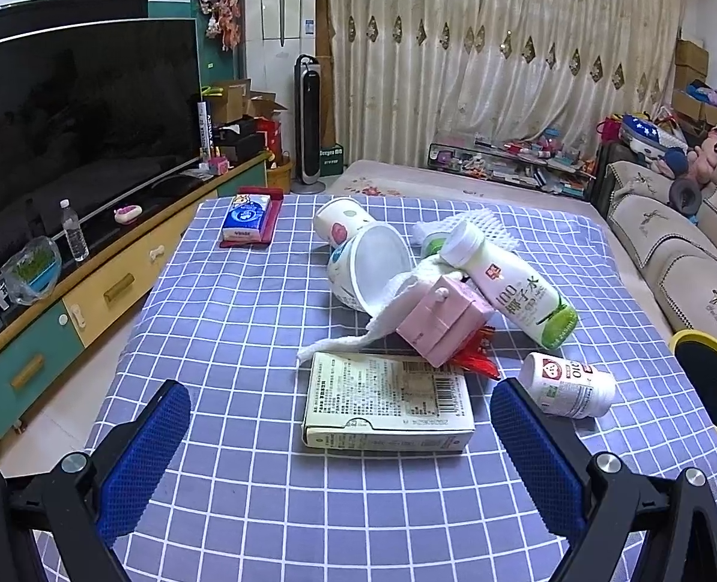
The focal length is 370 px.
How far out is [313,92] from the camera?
7.214 ft

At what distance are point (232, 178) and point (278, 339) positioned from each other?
1740 mm

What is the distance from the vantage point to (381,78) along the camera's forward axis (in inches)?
100.13

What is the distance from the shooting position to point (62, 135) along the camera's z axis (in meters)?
1.011

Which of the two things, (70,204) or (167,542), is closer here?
(167,542)

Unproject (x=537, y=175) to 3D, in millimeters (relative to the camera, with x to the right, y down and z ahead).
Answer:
(1285, -812, 2329)

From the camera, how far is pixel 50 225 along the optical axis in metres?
1.061

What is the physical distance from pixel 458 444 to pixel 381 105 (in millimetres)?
2895

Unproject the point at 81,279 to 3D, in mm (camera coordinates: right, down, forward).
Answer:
(-972, -37, 1035)

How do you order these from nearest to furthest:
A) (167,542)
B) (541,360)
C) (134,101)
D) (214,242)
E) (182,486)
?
(167,542) < (182,486) < (541,360) < (214,242) < (134,101)

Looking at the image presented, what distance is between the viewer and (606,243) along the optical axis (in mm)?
540

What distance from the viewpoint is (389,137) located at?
2.793m

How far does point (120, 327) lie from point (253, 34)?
2038 millimetres

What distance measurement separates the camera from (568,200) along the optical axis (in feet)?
7.277

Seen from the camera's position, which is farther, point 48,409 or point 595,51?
point 595,51

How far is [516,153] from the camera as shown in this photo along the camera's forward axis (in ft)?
7.810

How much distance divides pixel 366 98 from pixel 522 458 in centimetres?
301.3

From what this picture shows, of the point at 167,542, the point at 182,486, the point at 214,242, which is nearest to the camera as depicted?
the point at 167,542

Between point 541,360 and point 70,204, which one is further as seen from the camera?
point 70,204

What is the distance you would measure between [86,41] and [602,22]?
322.6cm

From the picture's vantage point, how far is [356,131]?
2816 mm

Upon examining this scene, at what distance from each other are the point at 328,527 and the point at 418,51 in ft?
9.707

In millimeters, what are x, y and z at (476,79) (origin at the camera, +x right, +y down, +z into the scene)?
(935, -1619, 2414)
